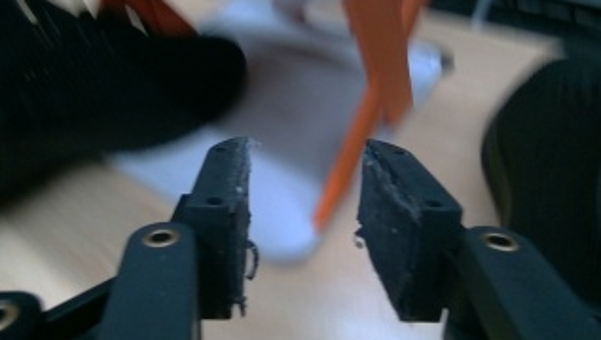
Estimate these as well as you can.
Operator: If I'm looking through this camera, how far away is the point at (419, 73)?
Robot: 370 mm.
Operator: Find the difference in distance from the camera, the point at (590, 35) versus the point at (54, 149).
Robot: 1416 mm.
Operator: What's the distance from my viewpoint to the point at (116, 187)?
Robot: 286 mm.
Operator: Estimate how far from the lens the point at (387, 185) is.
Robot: 94 mm.
